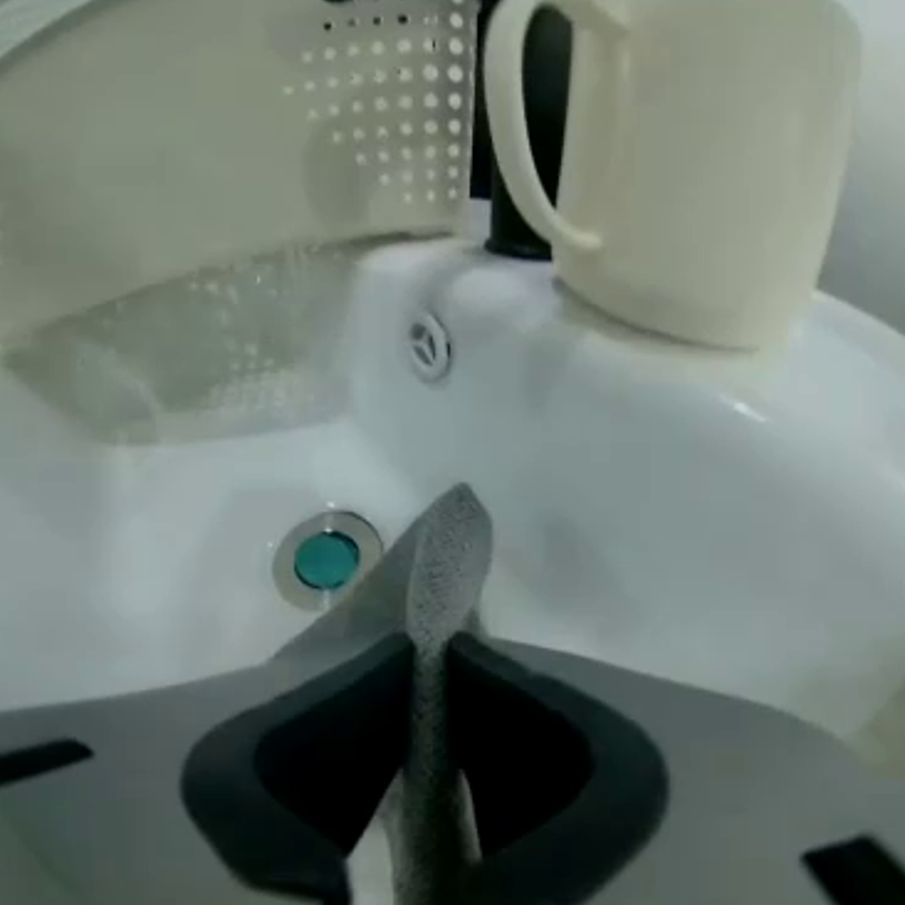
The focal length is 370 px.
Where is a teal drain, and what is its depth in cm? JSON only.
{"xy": [327, 560], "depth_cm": 19.2}
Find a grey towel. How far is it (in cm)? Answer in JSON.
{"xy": [446, 550], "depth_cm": 12.3}
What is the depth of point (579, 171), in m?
0.102
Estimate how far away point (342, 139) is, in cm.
14.0
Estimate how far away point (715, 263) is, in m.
0.083
